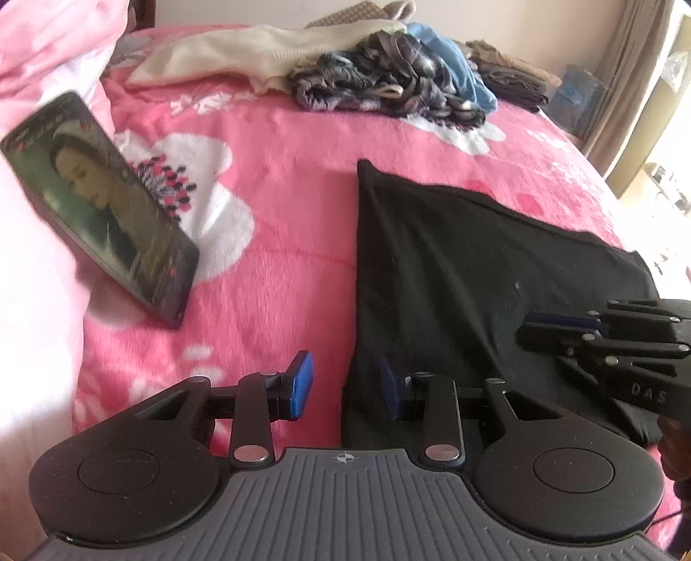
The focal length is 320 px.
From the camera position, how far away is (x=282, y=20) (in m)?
1.18

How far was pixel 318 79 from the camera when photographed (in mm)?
338

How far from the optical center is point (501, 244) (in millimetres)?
275

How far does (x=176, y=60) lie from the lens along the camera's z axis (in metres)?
0.33

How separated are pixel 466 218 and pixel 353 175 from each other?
0.368ft

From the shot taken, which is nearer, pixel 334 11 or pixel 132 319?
pixel 132 319

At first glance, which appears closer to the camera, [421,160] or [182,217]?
[182,217]

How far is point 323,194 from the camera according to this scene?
268mm

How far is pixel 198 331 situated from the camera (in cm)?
17.7

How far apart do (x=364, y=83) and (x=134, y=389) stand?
0.41 metres

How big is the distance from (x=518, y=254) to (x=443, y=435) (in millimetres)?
259

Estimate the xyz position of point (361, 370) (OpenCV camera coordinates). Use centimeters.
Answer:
(0.5, 4.8, 17.7)

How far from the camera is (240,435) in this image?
65 mm

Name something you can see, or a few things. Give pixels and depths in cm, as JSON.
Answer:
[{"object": "pink blanket", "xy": [281, 173], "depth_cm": 27.3}, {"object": "phone", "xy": [104, 203], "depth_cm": 13.2}]

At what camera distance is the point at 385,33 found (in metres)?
0.36

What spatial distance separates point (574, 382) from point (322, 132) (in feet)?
1.15

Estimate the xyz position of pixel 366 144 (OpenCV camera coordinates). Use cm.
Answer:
(1.6, -15.4, 33.6)

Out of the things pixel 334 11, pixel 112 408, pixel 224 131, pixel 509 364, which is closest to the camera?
pixel 112 408
